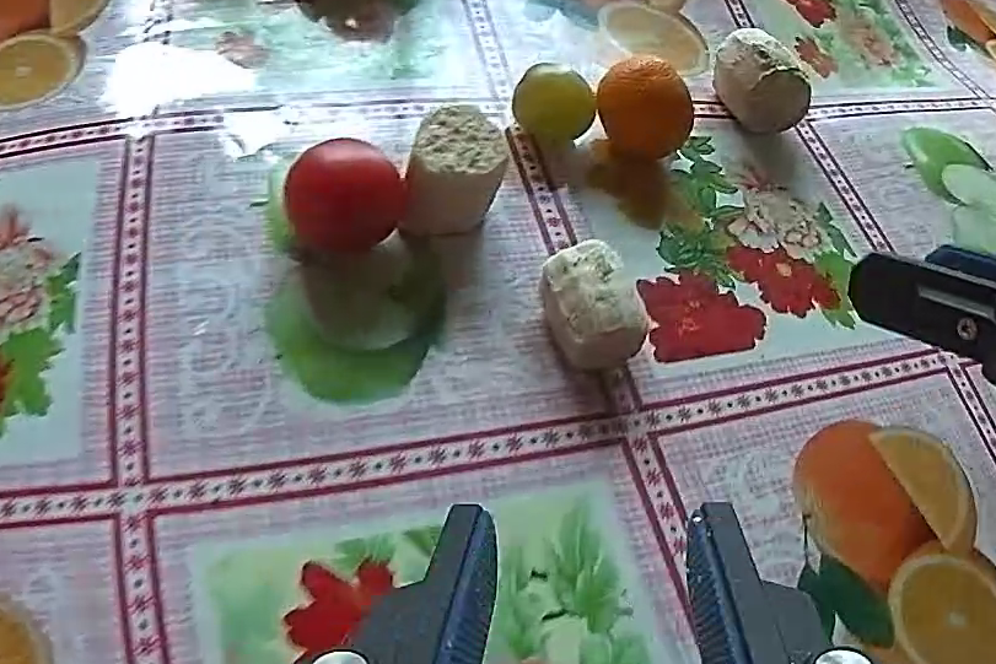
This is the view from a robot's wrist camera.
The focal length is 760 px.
Of left or right, which half of the picture lacks the red tomato at (340, 194)?
right
If the yellow-green fruit at (553, 101) and the red tomato at (340, 194) swapped places, would the yellow-green fruit at (553, 101) end up farther left in the picture?
yes
